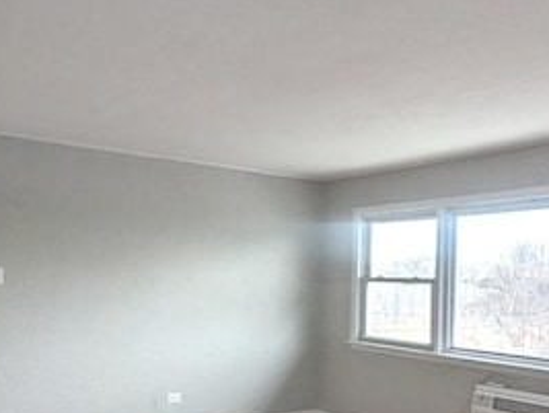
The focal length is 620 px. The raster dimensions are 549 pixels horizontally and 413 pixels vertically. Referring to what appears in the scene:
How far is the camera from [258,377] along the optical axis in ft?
18.0

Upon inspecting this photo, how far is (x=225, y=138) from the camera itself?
445 cm

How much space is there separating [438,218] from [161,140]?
2.24 metres

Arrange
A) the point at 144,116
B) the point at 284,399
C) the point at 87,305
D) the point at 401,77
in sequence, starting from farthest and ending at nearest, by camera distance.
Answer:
the point at 284,399 > the point at 87,305 > the point at 144,116 > the point at 401,77

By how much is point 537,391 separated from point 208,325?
8.67ft

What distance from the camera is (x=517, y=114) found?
3603mm

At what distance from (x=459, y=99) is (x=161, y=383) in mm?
3190

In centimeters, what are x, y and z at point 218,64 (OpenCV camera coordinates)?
(-26, -64, 295)

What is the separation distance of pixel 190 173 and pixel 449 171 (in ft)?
6.92

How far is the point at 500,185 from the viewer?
4.47 metres

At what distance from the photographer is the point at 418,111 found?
363 cm

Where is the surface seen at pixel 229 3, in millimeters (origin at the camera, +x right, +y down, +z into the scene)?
(-165, -721, 2330)

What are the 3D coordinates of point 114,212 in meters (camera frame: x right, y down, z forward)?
(-1.26, 0.07, 4.85)

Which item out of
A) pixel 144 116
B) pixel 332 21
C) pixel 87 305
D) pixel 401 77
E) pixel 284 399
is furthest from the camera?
pixel 284 399

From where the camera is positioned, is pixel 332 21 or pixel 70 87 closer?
pixel 332 21

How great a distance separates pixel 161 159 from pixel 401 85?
251 cm

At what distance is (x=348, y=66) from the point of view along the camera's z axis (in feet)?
9.64

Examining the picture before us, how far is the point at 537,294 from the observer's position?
424 cm

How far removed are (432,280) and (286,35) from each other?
2.93 m

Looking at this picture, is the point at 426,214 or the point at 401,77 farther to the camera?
the point at 426,214

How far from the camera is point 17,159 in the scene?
449 centimetres

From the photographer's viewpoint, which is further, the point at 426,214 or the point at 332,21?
the point at 426,214

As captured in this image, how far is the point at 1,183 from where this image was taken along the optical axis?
4.40 m
